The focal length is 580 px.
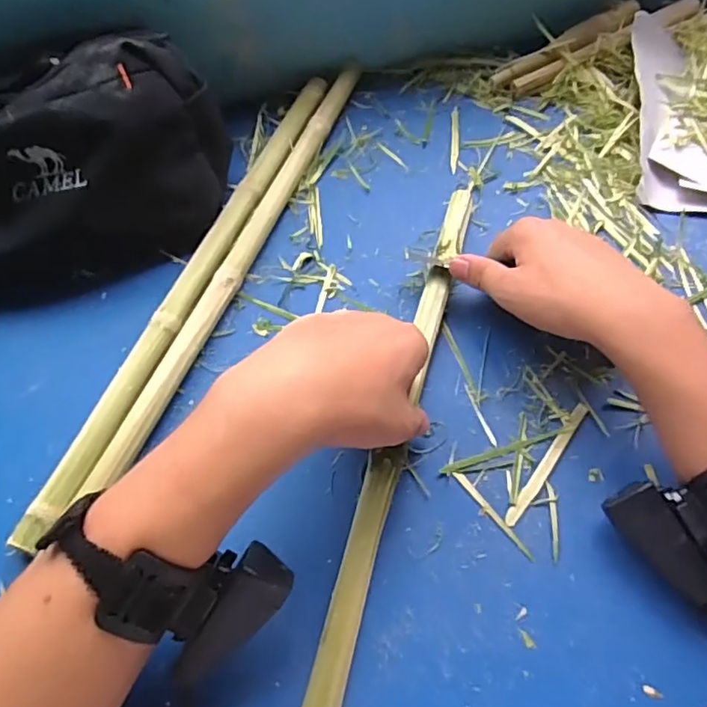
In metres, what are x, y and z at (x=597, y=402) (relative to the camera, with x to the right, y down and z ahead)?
(0.174, 0.034, 0.403)

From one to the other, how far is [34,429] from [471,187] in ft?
1.30

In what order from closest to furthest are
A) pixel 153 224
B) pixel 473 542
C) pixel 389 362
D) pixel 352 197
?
pixel 389 362
pixel 473 542
pixel 153 224
pixel 352 197

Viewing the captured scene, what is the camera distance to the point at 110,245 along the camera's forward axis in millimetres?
473

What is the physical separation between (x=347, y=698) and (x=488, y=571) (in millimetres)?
108

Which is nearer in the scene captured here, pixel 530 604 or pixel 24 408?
pixel 530 604

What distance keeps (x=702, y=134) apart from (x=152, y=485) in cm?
54.9

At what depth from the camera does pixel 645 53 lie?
1.784 ft

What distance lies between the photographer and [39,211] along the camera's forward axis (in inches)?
17.87

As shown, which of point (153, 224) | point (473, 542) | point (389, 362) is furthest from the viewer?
point (153, 224)

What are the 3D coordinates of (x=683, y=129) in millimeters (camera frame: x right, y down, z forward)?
(306, -207, 517)

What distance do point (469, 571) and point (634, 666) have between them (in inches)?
4.07

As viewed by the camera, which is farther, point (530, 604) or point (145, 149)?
point (145, 149)

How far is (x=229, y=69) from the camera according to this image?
0.53 metres

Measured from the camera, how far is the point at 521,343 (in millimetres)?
433

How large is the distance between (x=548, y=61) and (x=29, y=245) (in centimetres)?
50.5

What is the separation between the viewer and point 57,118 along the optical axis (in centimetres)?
41.3

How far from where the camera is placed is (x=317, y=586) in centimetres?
35.5

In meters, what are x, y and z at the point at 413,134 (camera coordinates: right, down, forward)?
(0.060, -0.210, 0.552)

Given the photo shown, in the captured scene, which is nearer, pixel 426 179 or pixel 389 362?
pixel 389 362

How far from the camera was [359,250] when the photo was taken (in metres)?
0.49

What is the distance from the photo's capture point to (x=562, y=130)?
0.54 m
